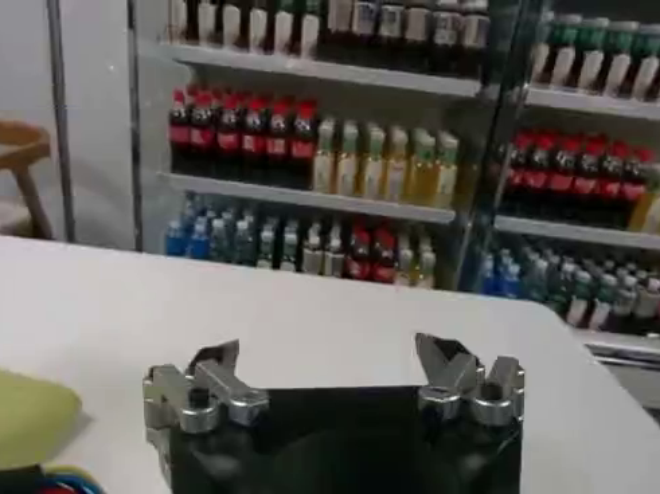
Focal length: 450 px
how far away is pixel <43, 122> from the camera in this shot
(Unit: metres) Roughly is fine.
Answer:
Depth: 1.88 metres.
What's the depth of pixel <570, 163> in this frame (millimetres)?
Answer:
Depth: 1286 millimetres.
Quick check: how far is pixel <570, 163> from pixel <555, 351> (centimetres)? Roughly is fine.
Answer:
Best guess: 95 centimetres.
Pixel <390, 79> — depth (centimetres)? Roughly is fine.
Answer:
Approximately 120 centimetres.
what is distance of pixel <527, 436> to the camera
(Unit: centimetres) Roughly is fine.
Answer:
About 38 centimetres.
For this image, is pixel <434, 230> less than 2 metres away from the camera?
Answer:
yes
